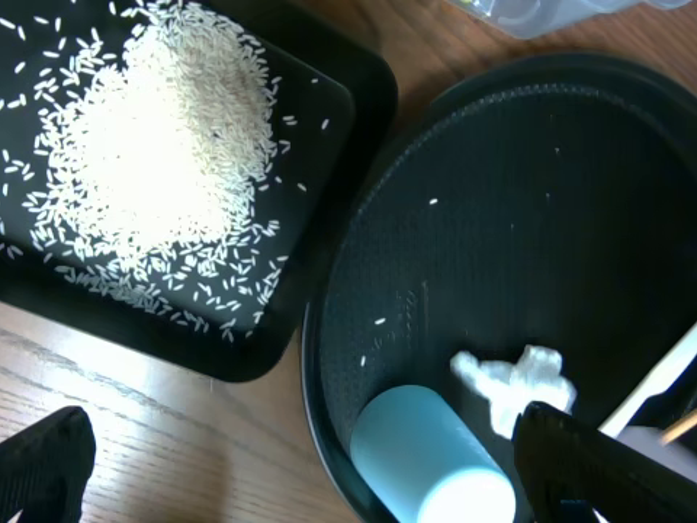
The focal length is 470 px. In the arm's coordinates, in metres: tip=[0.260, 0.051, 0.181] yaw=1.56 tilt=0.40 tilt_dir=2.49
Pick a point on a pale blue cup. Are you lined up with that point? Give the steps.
Pale blue cup: pixel (429, 471)
Where the gripper would land: (225, 275)
Error right in the picture ≈ 0.099 m
Error up in the picture ≈ -0.096 m
Picture right, in the arm's axes = (cos(yaw), sin(yaw)) = (cos(1.56), sin(1.56)) = (0.011, 1.000)
Picture up, in the arm's axes = (-sin(yaw), cos(yaw)) = (-1.000, 0.011)
Move = error right × picture right + error up × picture up = 0.099 × (0.011, 1.000) + (-0.096) × (-1.000, 0.011) = (0.097, 0.098) m
New position = tip + move = (0.260, 0.051) + (0.097, 0.098) = (0.357, 0.149) m
Distance to move = √(0.097² + 0.098²) = 0.138 m
Lined up (within 0.02 m)? 0.138 ≥ 0.02, so no
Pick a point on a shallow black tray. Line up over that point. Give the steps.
Shallow black tray: pixel (587, 238)
Where the gripper would land: (225, 275)
Error right in the picture ≈ 0.252 m
Error up in the picture ≈ 0.019 m
Picture right, in the arm's axes = (cos(yaw), sin(yaw)) = (cos(1.56), sin(1.56)) = (0.011, 1.000)
Picture up, in the arm's axes = (-sin(yaw), cos(yaw)) = (-1.000, 0.011)
Move = error right × picture right + error up × picture up = 0.252 × (0.011, 1.000) + 0.019 × (-1.000, 0.011) = (-0.016, 0.252) m
New position = tip + move = (0.260, 0.051) + (-0.016, 0.252) = (0.244, 0.303) m
Distance to move = √((-0.016)² + 0.252²) = 0.253 m
Lined up to begin with (within 0.02 m)? 0.253 ≥ 0.02, so no
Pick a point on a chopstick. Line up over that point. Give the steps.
Chopstick: pixel (668, 436)
Where the gripper would land: (225, 275)
Error right in the picture ≈ 0.326 m
Error up in the picture ≈ -0.129 m
Picture right, in the arm's axes = (cos(yaw), sin(yaw)) = (cos(1.56), sin(1.56)) = (0.011, 1.000)
Picture up, in the arm's axes = (-sin(yaw), cos(yaw)) = (-1.000, 0.011)
Move = error right × picture right + error up × picture up = 0.326 × (0.011, 1.000) + (-0.129) × (-1.000, 0.011) = (0.133, 0.325) m
New position = tip + move = (0.260, 0.051) + (0.133, 0.325) = (0.393, 0.376) m
Distance to move = √(0.133² + 0.325²) = 0.351 m
Lined up to begin with (within 0.02 m)? 0.351 ≥ 0.02, so no
